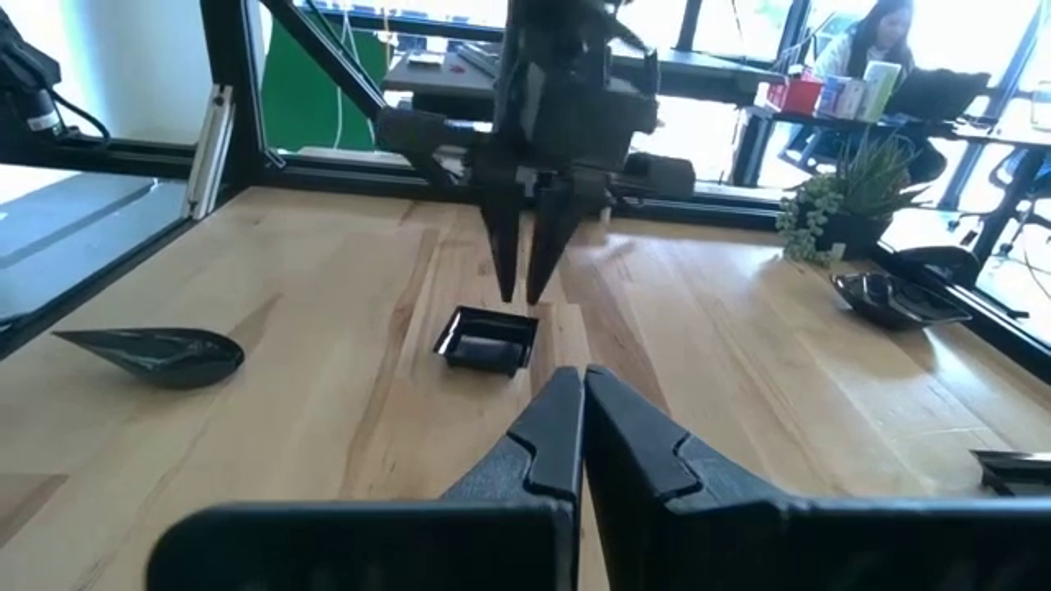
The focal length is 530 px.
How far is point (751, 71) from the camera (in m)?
1.013
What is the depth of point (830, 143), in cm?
295.5
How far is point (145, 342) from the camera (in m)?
0.318
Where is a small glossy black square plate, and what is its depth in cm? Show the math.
Position in the image: (486, 337)
Opposite edges: (441, 333), (530, 348)
Size in pixels = √((530 − 441)² + (348 − 333)²) = 90 px
Real size ≈ 6.3 cm
Distance = focal length × real size / size in pixels = 530 × 6.3 / 90 = 37.1 cm
